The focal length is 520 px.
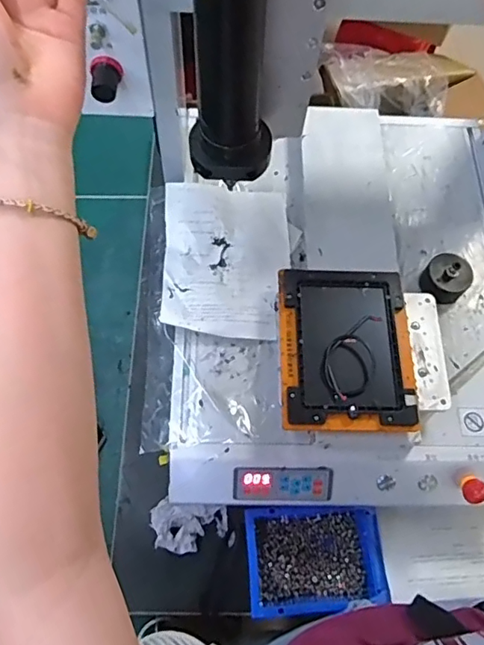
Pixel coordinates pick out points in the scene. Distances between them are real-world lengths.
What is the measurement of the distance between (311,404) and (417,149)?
0.479m

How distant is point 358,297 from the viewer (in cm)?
63.4

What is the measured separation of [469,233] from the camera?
0.758 metres

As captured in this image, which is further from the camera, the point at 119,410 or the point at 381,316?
the point at 119,410

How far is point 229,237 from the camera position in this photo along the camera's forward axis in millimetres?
706

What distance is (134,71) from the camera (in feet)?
1.947

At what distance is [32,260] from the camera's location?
10.45 inches

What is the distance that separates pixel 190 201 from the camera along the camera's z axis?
71.3 centimetres

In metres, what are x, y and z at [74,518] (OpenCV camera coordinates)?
(-0.081, 0.095, 0.251)

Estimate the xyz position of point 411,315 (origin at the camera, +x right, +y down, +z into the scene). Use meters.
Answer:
(0.211, -0.009, 0.646)

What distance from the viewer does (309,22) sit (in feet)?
1.436

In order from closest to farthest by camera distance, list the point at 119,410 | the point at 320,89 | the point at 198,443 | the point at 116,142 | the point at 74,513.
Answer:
the point at 74,513 → the point at 198,443 → the point at 119,410 → the point at 116,142 → the point at 320,89

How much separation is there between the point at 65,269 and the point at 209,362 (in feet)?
1.267

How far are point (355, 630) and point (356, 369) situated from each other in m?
0.260

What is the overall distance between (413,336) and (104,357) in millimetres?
485

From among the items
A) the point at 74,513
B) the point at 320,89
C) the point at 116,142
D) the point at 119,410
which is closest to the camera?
the point at 74,513

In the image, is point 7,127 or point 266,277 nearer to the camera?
point 7,127

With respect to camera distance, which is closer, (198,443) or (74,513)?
(74,513)

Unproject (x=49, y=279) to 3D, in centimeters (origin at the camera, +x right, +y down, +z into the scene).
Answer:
(-10.1, -2.3, 27.2)

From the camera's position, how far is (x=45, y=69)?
0.914 ft

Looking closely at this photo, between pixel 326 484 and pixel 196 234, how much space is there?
1.193ft

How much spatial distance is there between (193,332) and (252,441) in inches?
6.26

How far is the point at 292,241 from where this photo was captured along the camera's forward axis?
0.724 meters
